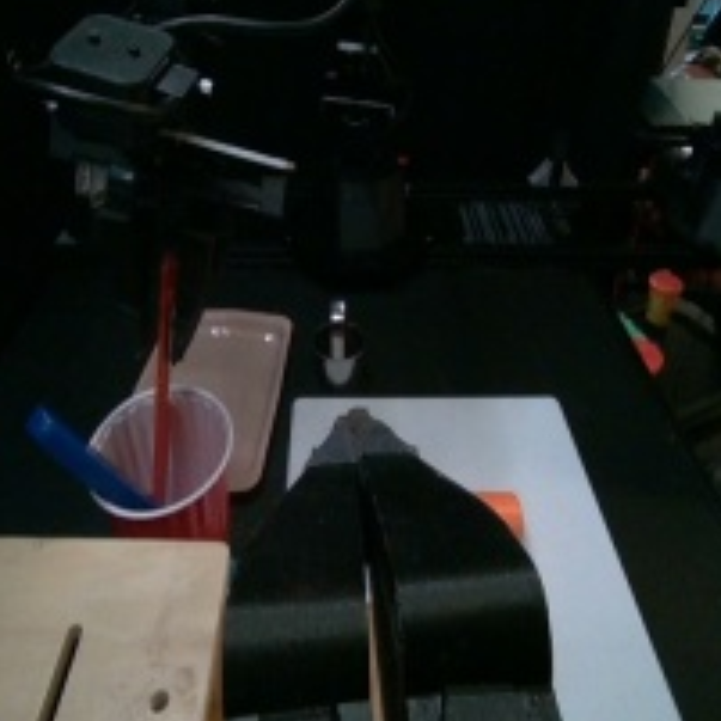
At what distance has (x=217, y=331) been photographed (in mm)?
608

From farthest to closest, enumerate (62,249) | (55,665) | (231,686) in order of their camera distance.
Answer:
(62,249), (55,665), (231,686)

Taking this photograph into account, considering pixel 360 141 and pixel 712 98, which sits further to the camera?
pixel 712 98

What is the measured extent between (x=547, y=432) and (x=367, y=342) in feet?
0.635

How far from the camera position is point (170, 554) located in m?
0.313

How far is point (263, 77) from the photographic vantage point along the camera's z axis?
751 mm

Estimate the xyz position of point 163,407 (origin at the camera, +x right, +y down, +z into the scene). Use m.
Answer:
(-0.137, 0.024, 0.386)

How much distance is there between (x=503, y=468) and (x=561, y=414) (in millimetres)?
87

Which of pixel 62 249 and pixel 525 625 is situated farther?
pixel 62 249

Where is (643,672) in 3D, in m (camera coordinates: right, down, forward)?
(0.192, 0.159, 0.385)

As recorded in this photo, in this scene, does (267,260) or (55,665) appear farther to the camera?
(267,260)

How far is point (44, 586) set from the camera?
0.981 feet

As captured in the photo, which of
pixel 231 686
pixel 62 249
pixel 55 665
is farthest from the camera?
pixel 62 249

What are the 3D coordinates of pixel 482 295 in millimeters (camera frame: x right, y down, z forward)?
(144, -57, 671)

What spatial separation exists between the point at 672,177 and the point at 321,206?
44.9 cm

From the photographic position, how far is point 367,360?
23.09 inches

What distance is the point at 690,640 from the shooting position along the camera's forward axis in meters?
0.404

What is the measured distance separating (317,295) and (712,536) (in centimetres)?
42.3

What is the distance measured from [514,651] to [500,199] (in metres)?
0.785

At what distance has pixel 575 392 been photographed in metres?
0.567

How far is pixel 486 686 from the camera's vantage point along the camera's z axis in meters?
0.072

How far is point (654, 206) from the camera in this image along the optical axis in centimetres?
77.2

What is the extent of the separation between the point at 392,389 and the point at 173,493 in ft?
0.750
